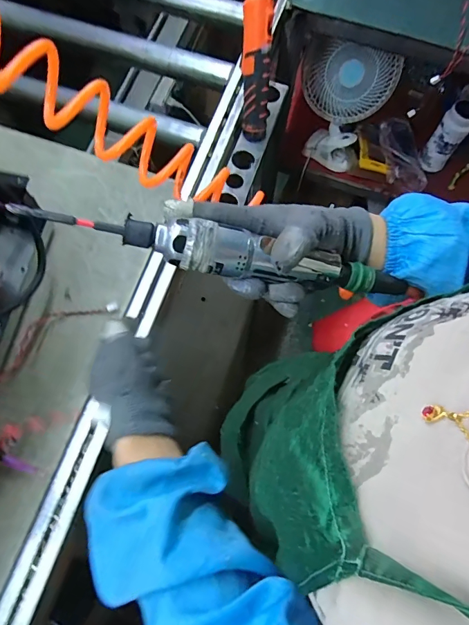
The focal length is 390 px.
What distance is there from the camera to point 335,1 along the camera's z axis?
2.298 ft

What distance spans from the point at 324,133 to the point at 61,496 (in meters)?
1.001

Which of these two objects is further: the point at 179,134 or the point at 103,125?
the point at 179,134

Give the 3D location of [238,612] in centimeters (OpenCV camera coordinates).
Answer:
(0.3, 20.0, 25.8)

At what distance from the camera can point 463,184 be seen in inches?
42.56

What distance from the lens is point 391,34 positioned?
0.691 metres

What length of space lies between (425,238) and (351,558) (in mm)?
271

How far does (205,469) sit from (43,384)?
0.317 metres

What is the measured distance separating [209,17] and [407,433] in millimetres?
841

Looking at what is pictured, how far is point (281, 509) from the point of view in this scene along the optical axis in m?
0.245

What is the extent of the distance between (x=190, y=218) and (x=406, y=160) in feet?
2.997

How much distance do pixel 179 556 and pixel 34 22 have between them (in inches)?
34.18

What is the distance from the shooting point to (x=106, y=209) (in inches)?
24.02

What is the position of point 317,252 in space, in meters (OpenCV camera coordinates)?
(0.070, -0.050, 0.332)

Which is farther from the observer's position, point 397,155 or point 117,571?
point 397,155

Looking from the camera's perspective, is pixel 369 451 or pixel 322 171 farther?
pixel 322 171

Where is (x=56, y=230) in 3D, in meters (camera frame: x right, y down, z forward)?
(-0.265, -0.121, 0.588)

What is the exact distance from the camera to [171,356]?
1.231 meters

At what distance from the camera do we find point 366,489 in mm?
203

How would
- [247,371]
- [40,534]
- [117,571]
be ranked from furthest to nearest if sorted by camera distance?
[247,371], [40,534], [117,571]

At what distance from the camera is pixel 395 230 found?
36.6 centimetres

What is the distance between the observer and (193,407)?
121.6 cm

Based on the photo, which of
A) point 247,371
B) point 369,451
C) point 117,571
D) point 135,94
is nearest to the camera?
point 369,451
